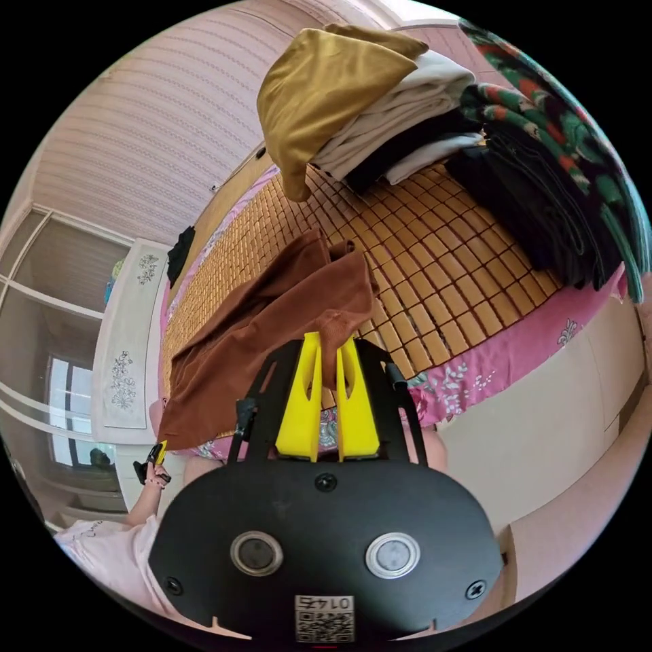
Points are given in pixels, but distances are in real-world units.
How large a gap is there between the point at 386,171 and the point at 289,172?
19.9cm

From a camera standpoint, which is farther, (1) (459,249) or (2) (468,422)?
(2) (468,422)

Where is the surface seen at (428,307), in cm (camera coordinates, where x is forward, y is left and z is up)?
(24.5, -14.4, 3.9)

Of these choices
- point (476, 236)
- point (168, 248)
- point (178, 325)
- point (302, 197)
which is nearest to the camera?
point (476, 236)

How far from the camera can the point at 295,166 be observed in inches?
8.89

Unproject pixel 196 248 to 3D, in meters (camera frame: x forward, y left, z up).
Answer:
(1.145, 0.974, 0.648)

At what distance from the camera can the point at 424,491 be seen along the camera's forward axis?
3.9 centimetres

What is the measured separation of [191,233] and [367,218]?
1896mm

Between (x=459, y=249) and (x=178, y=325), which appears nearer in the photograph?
(x=459, y=249)

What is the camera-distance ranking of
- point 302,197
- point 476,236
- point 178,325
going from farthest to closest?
point 178,325, point 302,197, point 476,236

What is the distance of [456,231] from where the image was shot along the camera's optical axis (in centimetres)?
23.0

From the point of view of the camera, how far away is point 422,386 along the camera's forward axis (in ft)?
0.773

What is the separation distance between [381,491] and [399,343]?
240 mm

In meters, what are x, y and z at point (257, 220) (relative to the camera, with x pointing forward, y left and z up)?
(0.614, 0.259, 0.429)

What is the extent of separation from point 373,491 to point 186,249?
1.985 metres

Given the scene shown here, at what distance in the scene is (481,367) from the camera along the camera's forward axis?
19.7 centimetres

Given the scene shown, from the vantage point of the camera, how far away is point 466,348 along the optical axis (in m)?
0.205

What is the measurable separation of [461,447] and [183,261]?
223.0cm

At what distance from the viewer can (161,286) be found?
57.07 inches

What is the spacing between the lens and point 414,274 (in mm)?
265

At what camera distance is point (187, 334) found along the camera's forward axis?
80.0cm

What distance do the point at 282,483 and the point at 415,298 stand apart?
0.902 feet
